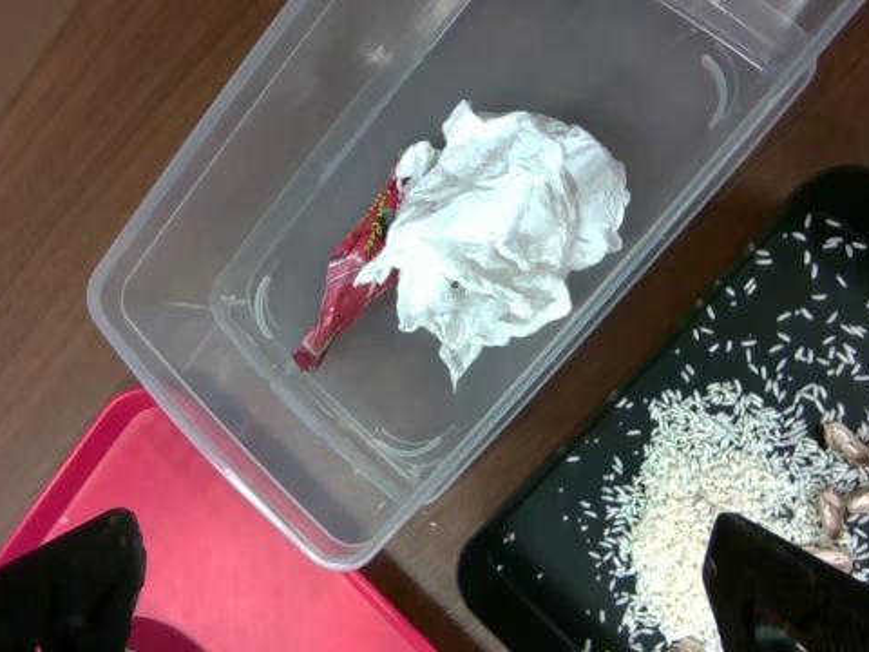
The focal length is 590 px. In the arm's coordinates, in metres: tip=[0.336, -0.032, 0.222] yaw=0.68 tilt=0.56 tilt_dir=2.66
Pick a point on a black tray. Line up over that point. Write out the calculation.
Black tray: at (534, 596)
Going straight down, the gripper lands at: (530, 423)
Error right in the image ≈ 0.002 m
Error up in the image ≈ -0.092 m
Image right, in the arm's axes = (cos(yaw), sin(yaw)) = (cos(0.68), sin(0.68)) = (0.778, 0.629)
Image up, in the arm's axes = (-sin(yaw), cos(yaw)) = (-0.629, 0.778)
Move = error right × image right + error up × image up = 0.002 × (0.778, 0.629) + (-0.092) × (-0.629, 0.778) = (0.059, -0.070) m
Target = tip + move = (0.336, -0.032) + (0.059, -0.070) = (0.395, -0.102) m
Distance to move = √(0.059² + (-0.070)²) = 0.092 m
Lined up before moving (within 0.02 m)? 0.092 ≥ 0.02, so no
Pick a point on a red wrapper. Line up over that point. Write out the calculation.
Red wrapper: at (350, 297)
Going straight down, the gripper lands at: (530, 423)
Error right in the image ≈ -0.097 m
Error up in the image ≈ 0.068 m
Image right, in the arm's axes = (cos(yaw), sin(yaw)) = (cos(0.68), sin(0.68)) = (0.778, 0.629)
Image up, in the arm's axes = (-sin(yaw), cos(yaw)) = (-0.629, 0.778)
Move = error right × image right + error up × image up = -0.097 × (0.778, 0.629) + 0.068 × (-0.629, 0.778) = (-0.118, -0.008) m
Target = tip + move = (0.336, -0.032) + (-0.118, -0.008) = (0.218, -0.040) m
Distance to move = √((-0.118)² + (-0.008)²) = 0.118 m
Lined up before moving (within 0.02 m)? 0.118 ≥ 0.02, so no
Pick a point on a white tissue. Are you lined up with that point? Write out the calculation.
White tissue: at (507, 220)
Going straight down, the gripper lands at: (530, 423)
Error right in the image ≈ -0.007 m
Error up in the image ≈ 0.102 m
Image right, in the arm's axes = (cos(yaw), sin(yaw)) = (cos(0.68), sin(0.68)) = (0.778, 0.629)
Image up, in the arm's axes = (-sin(yaw), cos(yaw)) = (-0.629, 0.778)
Move = error right × image right + error up × image up = -0.007 × (0.778, 0.629) + 0.102 × (-0.629, 0.778) = (-0.070, 0.075) m
Target = tip + move = (0.336, -0.032) + (-0.070, 0.075) = (0.266, 0.043) m
Distance to move = √((-0.070)² + 0.075²) = 0.103 m
Lined up (within 0.02 m)? 0.103 ≥ 0.02, so no
